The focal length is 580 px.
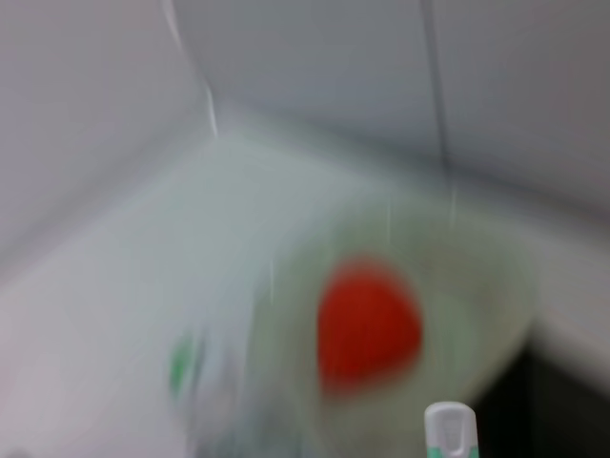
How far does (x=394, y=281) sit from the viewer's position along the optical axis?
55.4 cm

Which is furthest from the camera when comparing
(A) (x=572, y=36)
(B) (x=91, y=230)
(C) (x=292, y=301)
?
(B) (x=91, y=230)

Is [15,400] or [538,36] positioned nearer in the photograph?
[538,36]

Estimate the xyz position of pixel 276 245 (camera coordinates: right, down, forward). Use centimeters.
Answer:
(-4.2, 1.9, 70.4)

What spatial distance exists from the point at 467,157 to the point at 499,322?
0.17 meters

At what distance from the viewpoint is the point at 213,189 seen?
868 millimetres

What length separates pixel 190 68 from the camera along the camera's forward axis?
0.81 m

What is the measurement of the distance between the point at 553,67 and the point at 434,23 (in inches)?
4.40

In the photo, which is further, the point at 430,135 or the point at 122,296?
the point at 122,296

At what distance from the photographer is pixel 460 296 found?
51.8 centimetres

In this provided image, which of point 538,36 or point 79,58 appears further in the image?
point 79,58

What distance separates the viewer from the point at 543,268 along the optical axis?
0.54 metres

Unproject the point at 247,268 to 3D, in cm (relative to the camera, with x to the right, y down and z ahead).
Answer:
(-7.6, 4.5, 68.6)

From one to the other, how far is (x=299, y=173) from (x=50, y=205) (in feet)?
1.09

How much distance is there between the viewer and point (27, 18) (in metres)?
0.68

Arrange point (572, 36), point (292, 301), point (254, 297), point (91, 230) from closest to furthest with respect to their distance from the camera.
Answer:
point (572, 36)
point (292, 301)
point (254, 297)
point (91, 230)

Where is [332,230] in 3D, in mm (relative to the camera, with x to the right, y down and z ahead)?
(25, 0, 692)

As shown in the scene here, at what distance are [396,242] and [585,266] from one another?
0.620 ft

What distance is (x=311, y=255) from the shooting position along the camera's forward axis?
2.190 ft

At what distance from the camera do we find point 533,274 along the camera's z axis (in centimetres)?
54.3

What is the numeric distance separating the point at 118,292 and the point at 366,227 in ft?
1.05

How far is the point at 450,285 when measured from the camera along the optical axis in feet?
1.77

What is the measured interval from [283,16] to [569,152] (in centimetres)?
33.1
